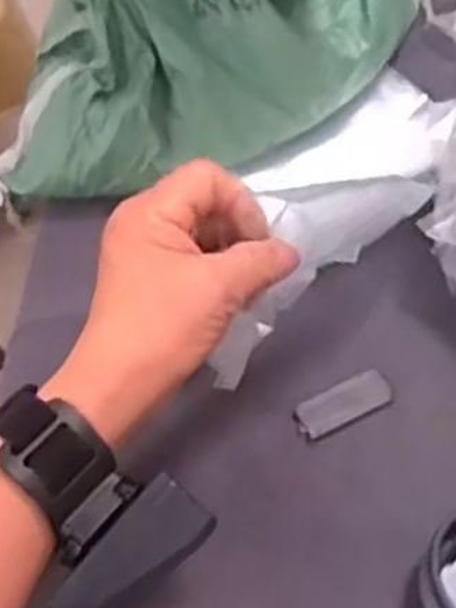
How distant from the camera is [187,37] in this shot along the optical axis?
541mm

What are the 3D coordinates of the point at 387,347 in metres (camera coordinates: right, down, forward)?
(0.085, 0.023, 0.516)

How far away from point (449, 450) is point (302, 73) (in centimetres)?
22.3

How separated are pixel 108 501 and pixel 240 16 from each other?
0.928 ft

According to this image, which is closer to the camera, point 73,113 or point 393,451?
point 393,451

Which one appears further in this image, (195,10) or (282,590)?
(195,10)

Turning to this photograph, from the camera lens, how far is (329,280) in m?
0.539

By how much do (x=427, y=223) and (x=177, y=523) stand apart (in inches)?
8.26

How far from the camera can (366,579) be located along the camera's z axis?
44.7 cm

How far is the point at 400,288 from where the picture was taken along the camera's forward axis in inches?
21.11

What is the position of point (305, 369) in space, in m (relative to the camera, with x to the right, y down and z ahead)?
(0.040, 0.035, 0.509)

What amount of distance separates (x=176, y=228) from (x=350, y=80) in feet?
0.663

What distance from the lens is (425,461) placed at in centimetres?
47.9

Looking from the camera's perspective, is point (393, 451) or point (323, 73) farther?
point (323, 73)

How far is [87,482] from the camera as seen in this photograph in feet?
1.284

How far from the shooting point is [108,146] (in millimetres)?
554

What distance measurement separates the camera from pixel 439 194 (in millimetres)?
508

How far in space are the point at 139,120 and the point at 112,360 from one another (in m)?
0.192

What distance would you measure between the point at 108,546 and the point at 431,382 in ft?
0.645

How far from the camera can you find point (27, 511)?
14.83 inches

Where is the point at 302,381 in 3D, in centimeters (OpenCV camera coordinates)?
(3.9, 4.0, 50.5)
